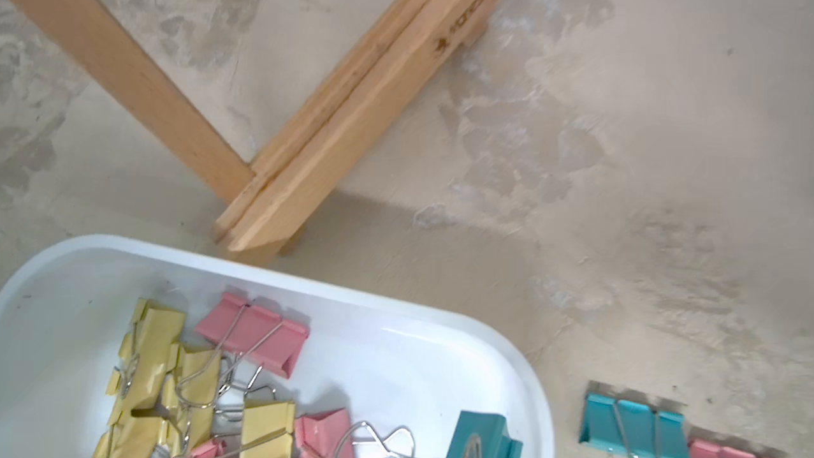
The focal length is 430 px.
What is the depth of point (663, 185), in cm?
25.0
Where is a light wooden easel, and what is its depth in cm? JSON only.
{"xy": [273, 191], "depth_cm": 19.6}
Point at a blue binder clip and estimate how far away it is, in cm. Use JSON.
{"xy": [638, 432], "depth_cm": 22.1}
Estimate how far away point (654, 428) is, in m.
0.22
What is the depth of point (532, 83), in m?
0.26
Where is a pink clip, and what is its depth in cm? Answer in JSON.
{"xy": [277, 355], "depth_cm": 22.8}
